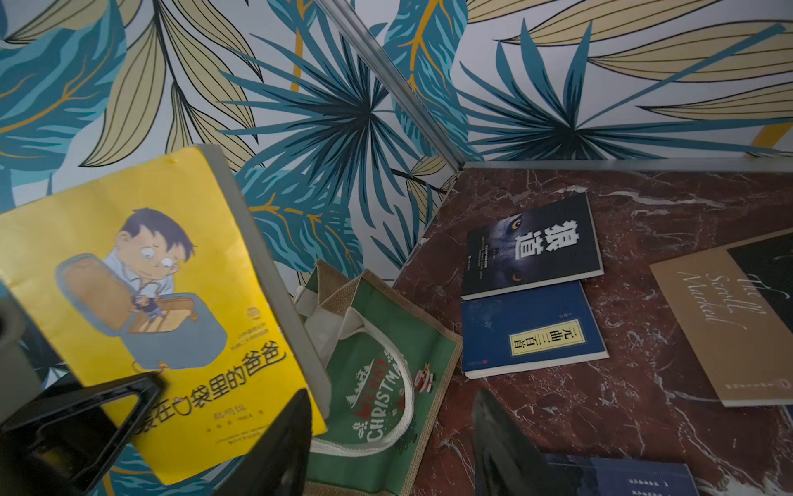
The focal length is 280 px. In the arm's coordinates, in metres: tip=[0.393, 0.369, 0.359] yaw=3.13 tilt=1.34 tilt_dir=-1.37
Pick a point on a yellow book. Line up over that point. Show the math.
Yellow book: pixel (138, 269)
Going straight down, the gripper lands: below the image
Offset right in the image ~ -0.148 m
Offset up in the image ~ 0.084 m
Image right, in the arm's axes = (cos(yaw), sin(yaw)) = (cos(3.13), sin(3.13)) = (-1.000, 0.012)
Image up, in the arm's axes = (-sin(yaw), cos(yaw)) = (-0.012, -1.000)
Move = offset right * image right + offset up * image up = -0.148 * (-1.000, 0.012) + 0.084 * (-0.012, -1.000) = (0.147, -0.086) m
New position = tip + move = (0.393, 0.369) + (0.147, -0.086) = (0.540, 0.283) m
Length of the move = sqrt(0.147**2 + (-0.086)**2) = 0.170 m
Already lined up (within 0.02 m)? 0.170 >= 0.02, so no
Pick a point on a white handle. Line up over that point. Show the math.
White handle: pixel (356, 324)
Going straight down, the gripper lands: below the image
Offset right in the image ~ -0.166 m
Offset up in the image ~ 0.149 m
Image right, in the arm's axes = (cos(yaw), sin(yaw)) = (cos(3.13), sin(3.13)) = (-1.000, 0.012)
Image up, in the arm's axes = (-sin(yaw), cos(yaw)) = (-0.012, -1.000)
Move = offset right * image right + offset up * image up = -0.166 * (-1.000, 0.012) + 0.149 * (-0.012, -1.000) = (0.164, -0.151) m
New position = tip + move = (0.393, 0.369) + (0.164, -0.151) = (0.557, 0.218) m
Length of the move = sqrt(0.164**2 + (-0.151)**2) = 0.223 m
Already lined up (within 0.02 m)? 0.223 >= 0.02, so no
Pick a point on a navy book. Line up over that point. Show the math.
Navy book: pixel (530, 329)
Going straight down, the gripper lands: below the image
Offset right in the image ~ -0.014 m
Offset up in the image ~ 0.176 m
Image right, in the arm's axes = (cos(yaw), sin(yaw)) = (cos(3.13), sin(3.13)) = (-1.000, 0.012)
Image up, in the arm's axes = (-sin(yaw), cos(yaw)) = (-0.012, -1.000)
Move = offset right * image right + offset up * image up = -0.014 * (-1.000, 0.012) + 0.176 * (-0.012, -1.000) = (0.012, -0.176) m
New position = tip + move = (0.393, 0.369) + (0.012, -0.176) = (0.405, 0.193) m
Length of the move = sqrt(0.012**2 + (-0.176)**2) = 0.176 m
Already lined up (within 0.02 m)? 0.176 >= 0.02, so no
